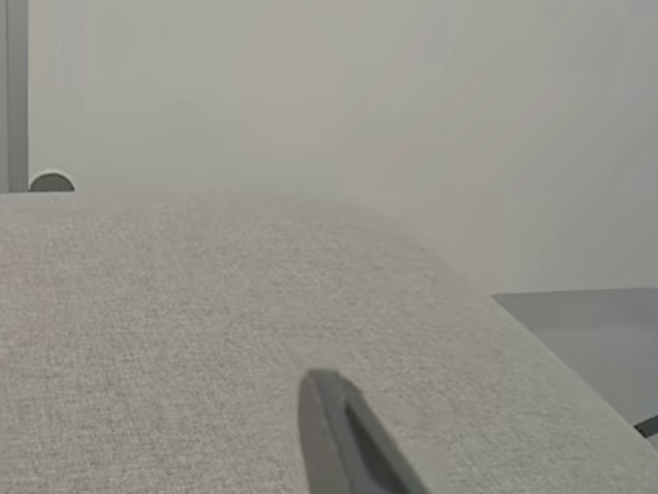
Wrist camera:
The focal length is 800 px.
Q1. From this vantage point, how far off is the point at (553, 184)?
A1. 38.7 inches.

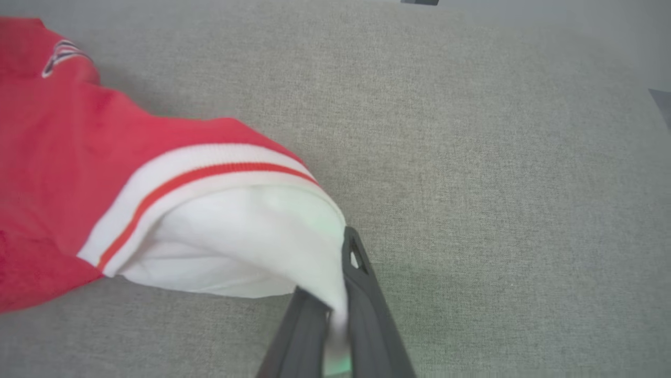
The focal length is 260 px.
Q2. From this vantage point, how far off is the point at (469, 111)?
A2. 8.0 inches.

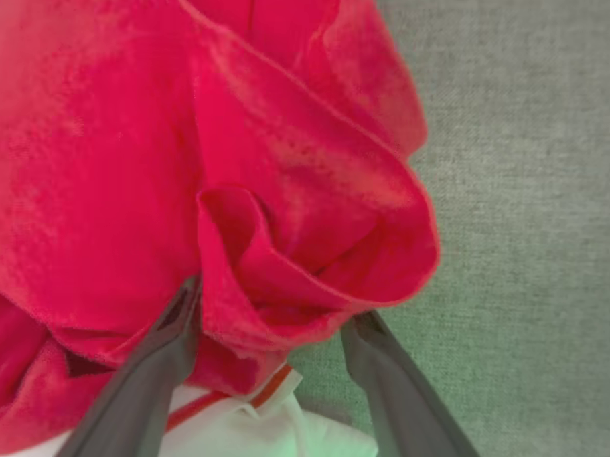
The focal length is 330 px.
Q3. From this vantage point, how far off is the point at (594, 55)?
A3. 3.7 inches.

